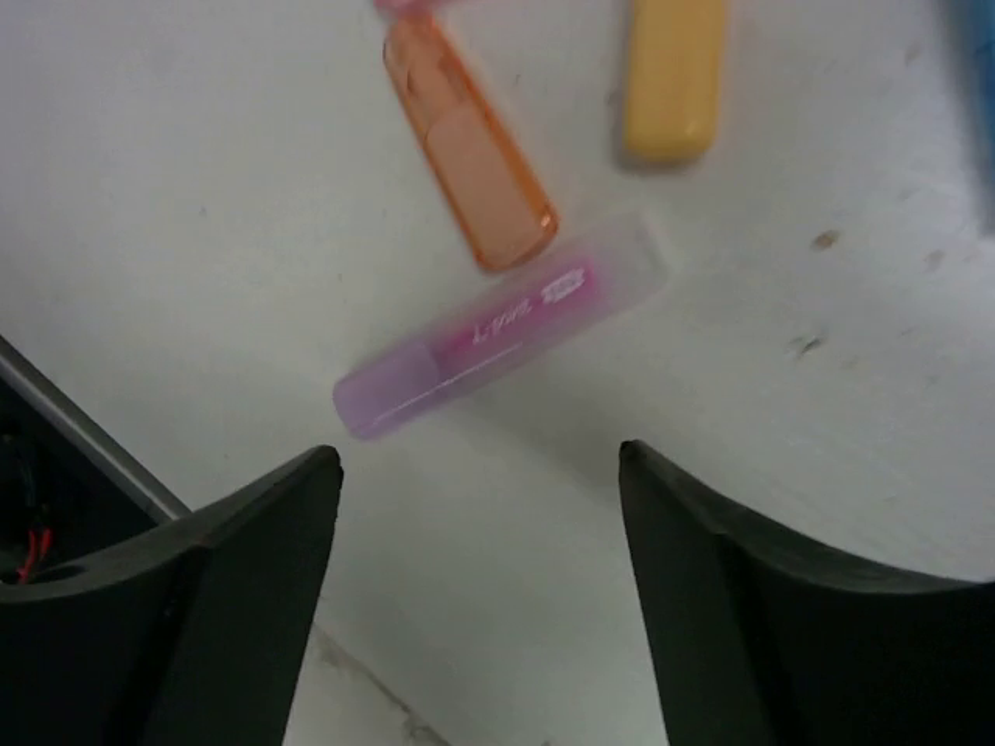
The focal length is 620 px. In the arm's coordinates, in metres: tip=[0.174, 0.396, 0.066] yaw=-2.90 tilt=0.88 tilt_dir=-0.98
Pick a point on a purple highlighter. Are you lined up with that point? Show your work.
Purple highlighter: at (498, 342)
Spot straight below the gripper: (540, 430)
Error right in the image ≈ -0.010 m
Error up in the image ≈ 0.027 m
Image right, in the arm's axes = (cos(yaw), sin(yaw)) = (cos(-2.90), sin(-2.90)) = (-0.971, -0.239)
Image up, in the arm's axes = (-sin(yaw), cos(yaw)) = (0.239, -0.971)
Move = error right * image right + error up * image up = -0.010 * (-0.971, -0.239) + 0.027 * (0.239, -0.971) = (0.016, -0.024) m
Goal = tip + move = (0.174, 0.396) + (0.016, -0.024) = (0.190, 0.372) m
Length of the move = sqrt(0.016^2 + (-0.024)^2) = 0.029 m
Lined up (within 0.02 m)? 0.029 >= 0.02, so no
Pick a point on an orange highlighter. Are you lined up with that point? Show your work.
Orange highlighter: at (467, 140)
Spot straight below the gripper: (540, 430)
Error right in the image ≈ -0.017 m
Error up in the image ≈ 0.087 m
Image right, in the arm's axes = (cos(yaw), sin(yaw)) = (cos(-2.90), sin(-2.90)) = (-0.971, -0.239)
Image up, in the arm's axes = (-sin(yaw), cos(yaw)) = (0.239, -0.971)
Move = error right * image right + error up * image up = -0.017 * (-0.971, -0.239) + 0.087 * (0.239, -0.971) = (0.037, -0.080) m
Goal = tip + move = (0.174, 0.396) + (0.037, -0.080) = (0.211, 0.316) m
Length of the move = sqrt(0.037^2 + (-0.080)^2) = 0.088 m
Lined up (within 0.02 m)? 0.088 >= 0.02, so no
